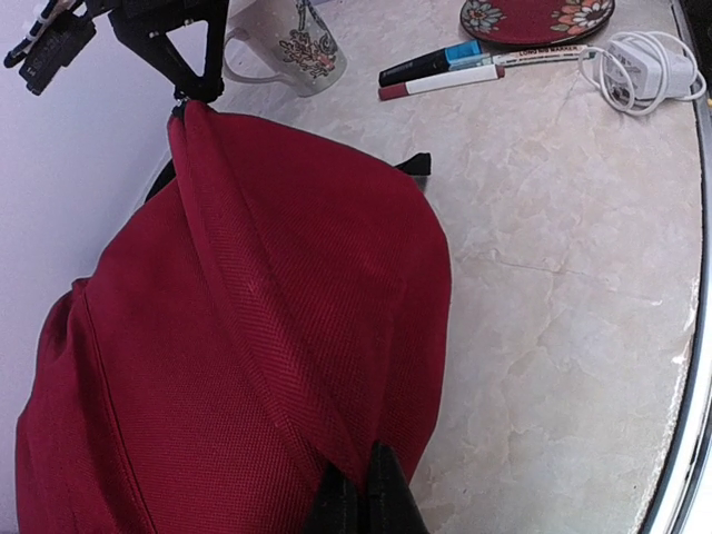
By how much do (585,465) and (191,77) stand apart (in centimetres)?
31.1

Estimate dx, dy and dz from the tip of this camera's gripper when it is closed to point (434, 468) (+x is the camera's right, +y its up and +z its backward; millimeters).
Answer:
(43, -63, -106)

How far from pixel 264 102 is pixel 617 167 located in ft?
1.407

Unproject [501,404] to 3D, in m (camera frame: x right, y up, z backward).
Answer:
(0.079, -0.075, -0.198)

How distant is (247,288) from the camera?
0.312 ft

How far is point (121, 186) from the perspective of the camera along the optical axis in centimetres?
57.6

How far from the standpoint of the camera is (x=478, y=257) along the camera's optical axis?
24.3cm

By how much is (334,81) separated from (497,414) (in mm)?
383

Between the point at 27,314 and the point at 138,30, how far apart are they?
0.549 meters

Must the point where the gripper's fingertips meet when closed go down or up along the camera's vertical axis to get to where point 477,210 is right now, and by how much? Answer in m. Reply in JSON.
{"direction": "up", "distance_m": 0.089}

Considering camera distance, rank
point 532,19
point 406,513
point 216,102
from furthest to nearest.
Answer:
point 216,102 → point 532,19 → point 406,513

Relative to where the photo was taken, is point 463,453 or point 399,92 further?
point 399,92

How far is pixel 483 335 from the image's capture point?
0.724 ft

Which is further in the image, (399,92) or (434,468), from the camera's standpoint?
(399,92)

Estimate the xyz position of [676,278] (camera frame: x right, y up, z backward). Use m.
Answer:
(0.181, -0.006, -0.171)

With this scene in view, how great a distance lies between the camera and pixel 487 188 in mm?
260

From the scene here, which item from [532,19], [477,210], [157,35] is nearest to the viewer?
[157,35]

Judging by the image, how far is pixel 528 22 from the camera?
30.2cm

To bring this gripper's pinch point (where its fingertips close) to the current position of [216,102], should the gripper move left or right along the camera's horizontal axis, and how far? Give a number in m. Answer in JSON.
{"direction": "left", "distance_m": 0.230}

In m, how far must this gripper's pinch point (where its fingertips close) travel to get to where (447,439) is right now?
0.129

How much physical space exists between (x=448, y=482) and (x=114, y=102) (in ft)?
2.269

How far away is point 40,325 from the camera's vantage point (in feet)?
1.599

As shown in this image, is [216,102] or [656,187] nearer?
[656,187]

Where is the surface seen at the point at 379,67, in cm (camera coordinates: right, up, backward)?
(2.5, 21.8, -39.0)

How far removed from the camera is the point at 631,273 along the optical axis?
188 mm

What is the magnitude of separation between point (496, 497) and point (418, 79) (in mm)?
336

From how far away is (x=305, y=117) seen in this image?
41.4cm
